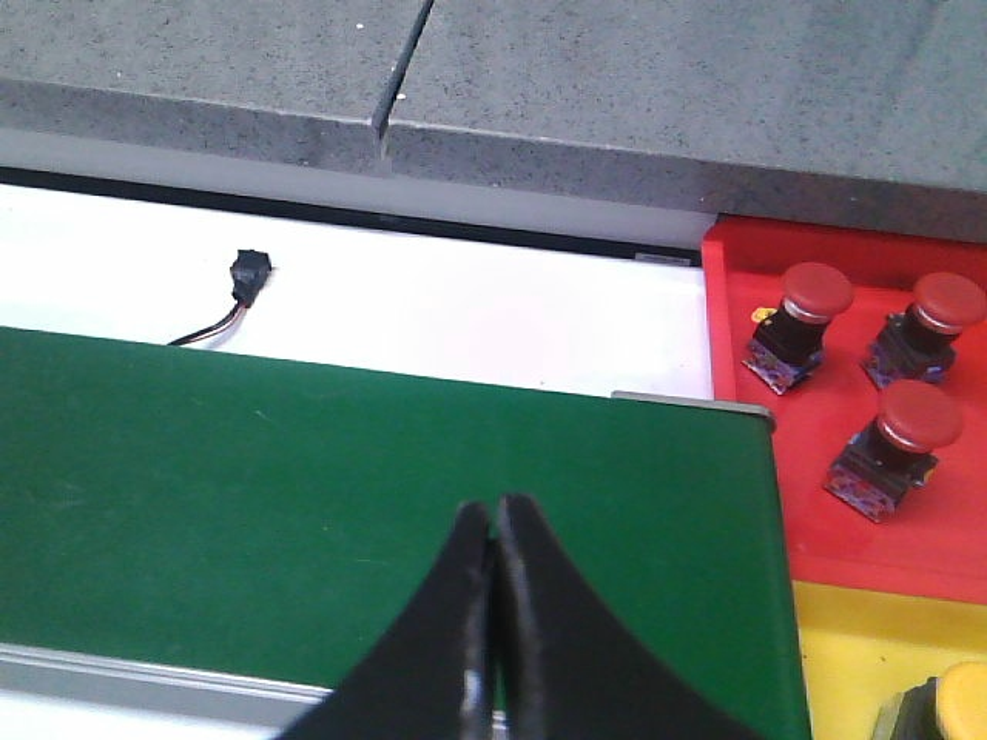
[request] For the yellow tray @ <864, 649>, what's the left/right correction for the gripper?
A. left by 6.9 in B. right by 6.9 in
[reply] B
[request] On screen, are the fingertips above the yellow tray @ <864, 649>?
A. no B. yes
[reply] B
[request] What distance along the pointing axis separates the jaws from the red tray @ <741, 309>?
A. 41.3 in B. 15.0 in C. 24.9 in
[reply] B
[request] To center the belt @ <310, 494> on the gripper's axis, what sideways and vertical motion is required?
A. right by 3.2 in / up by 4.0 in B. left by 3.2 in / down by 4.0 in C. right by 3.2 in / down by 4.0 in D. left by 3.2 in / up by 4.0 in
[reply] B
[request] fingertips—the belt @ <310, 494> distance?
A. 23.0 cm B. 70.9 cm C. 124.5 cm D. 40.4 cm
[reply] A
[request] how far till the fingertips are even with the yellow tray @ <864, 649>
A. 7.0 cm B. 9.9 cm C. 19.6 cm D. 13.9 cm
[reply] C
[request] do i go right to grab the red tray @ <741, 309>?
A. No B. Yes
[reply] B
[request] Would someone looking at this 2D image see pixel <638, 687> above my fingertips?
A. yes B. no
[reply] B
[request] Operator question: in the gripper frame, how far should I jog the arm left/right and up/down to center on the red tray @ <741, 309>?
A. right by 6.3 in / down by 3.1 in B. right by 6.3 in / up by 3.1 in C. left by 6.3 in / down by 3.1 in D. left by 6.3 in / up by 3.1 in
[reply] A
